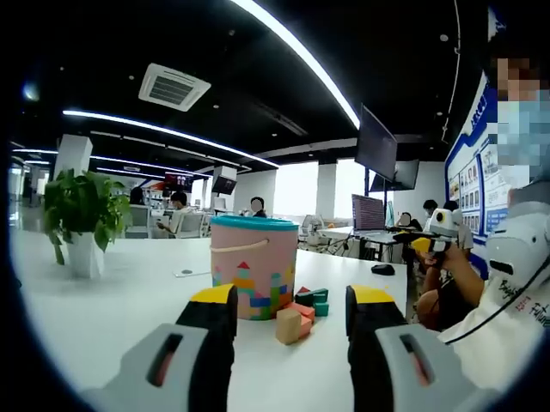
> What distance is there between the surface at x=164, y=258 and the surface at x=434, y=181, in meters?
4.97
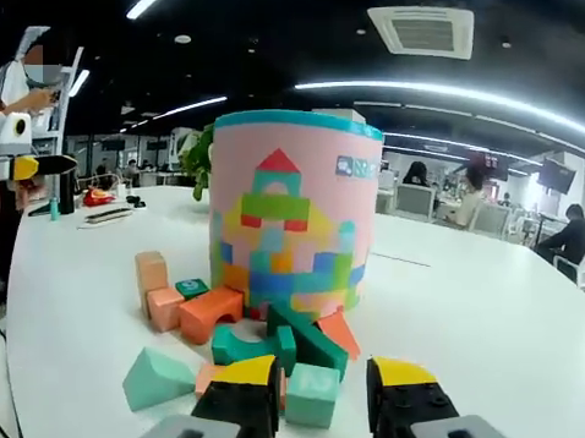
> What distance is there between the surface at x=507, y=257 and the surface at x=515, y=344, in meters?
0.51
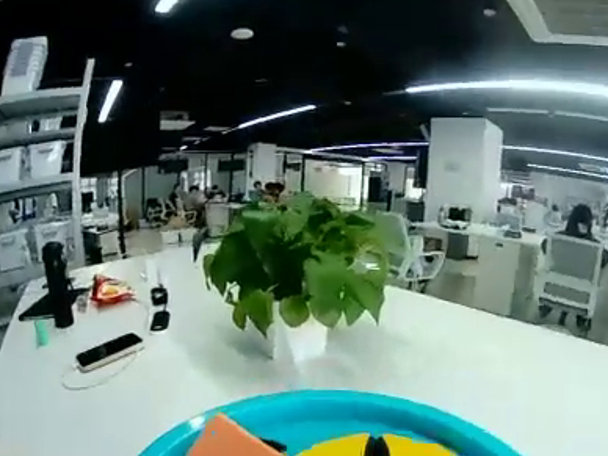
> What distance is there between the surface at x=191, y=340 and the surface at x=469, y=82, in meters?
4.00
